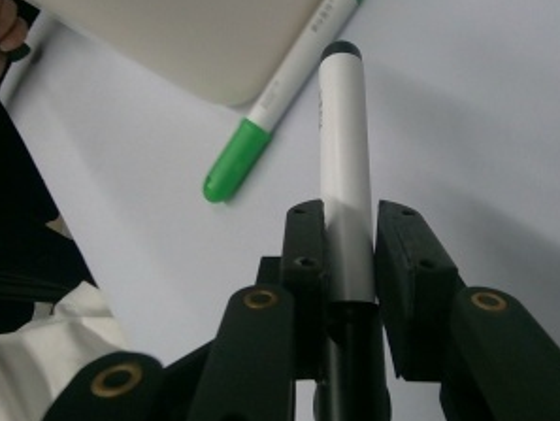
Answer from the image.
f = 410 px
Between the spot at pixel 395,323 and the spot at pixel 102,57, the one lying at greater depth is the spot at pixel 102,57.
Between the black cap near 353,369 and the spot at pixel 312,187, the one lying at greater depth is the spot at pixel 312,187.
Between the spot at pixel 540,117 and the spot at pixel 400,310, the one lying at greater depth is the spot at pixel 540,117.
